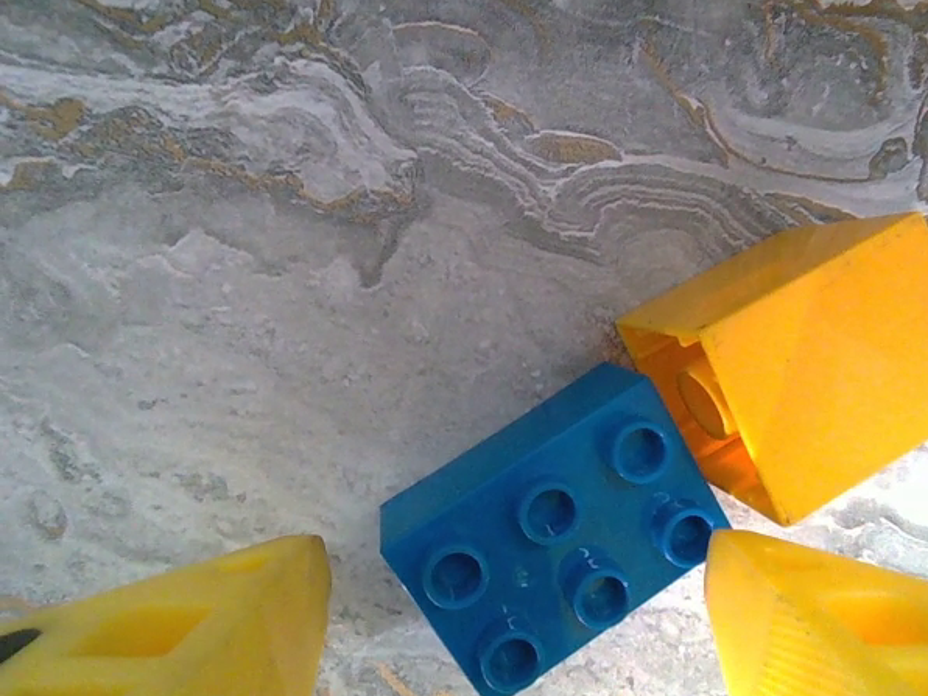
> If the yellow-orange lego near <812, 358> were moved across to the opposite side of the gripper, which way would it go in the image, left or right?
left
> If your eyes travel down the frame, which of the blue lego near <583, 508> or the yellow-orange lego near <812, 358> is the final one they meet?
the blue lego
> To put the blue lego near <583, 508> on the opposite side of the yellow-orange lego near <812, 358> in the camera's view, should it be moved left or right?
right
